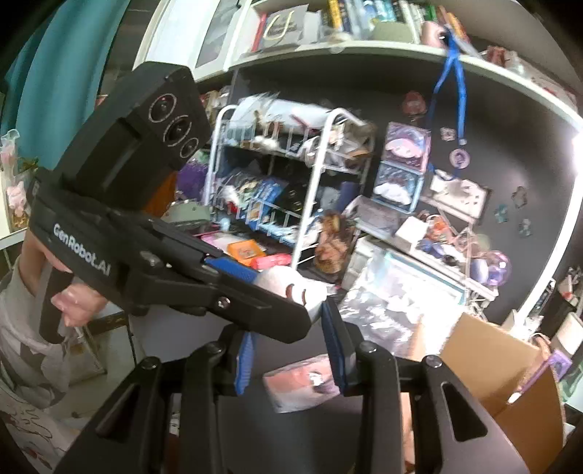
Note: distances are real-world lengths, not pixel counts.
How much is the distance from the spot at <221, 190> to the spot at <464, 164>? Tell me briefly.

Just about 65.8 cm.

What's the z-distance of the toy at <292, 286> from the camera? Tell me briefly.

The camera is 11.2 cm from the toy at <292, 286>.

